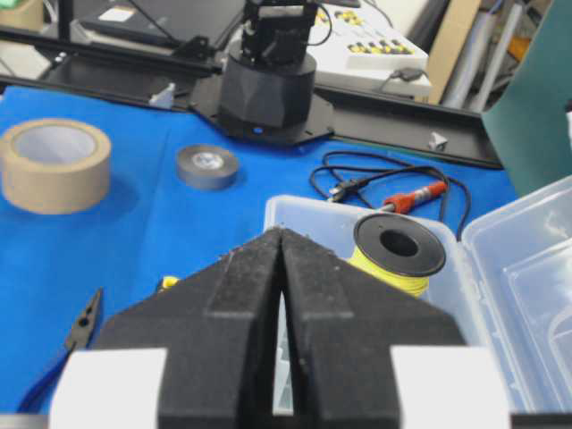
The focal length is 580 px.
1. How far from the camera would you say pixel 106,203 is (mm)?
608 mm or so.
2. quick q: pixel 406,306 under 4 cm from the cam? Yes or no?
No.
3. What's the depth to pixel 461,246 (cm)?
Somewhere near 50.3 cm.
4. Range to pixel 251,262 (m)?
The camera is 0.124 m from pixel 251,262.
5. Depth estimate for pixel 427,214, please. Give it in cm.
About 65.5 cm.
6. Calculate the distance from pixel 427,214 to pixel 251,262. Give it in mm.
My estimate is 558 mm.
